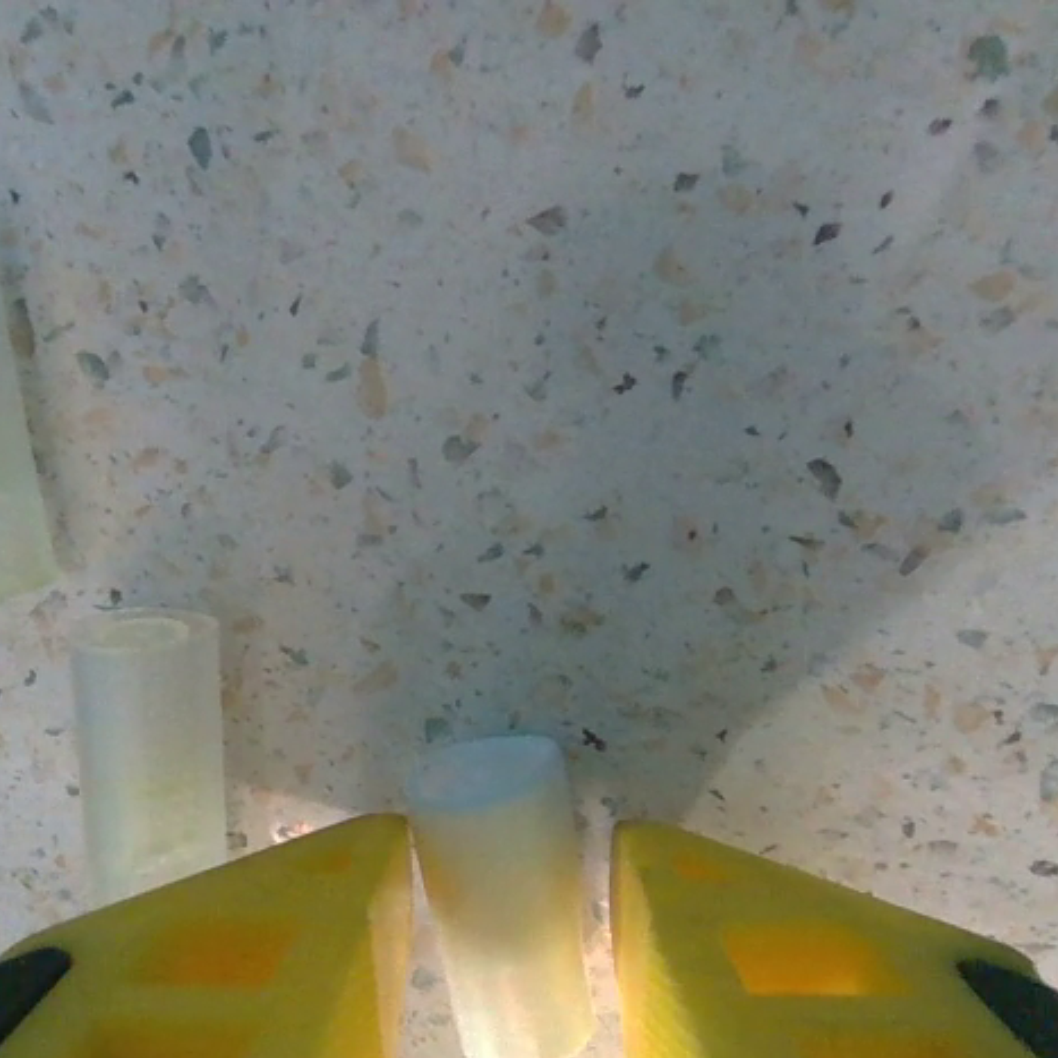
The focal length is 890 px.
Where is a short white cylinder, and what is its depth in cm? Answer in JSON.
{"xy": [499, 850], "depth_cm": 8.6}
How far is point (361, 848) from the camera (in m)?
0.081
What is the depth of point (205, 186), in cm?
8.9
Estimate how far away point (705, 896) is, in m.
0.072
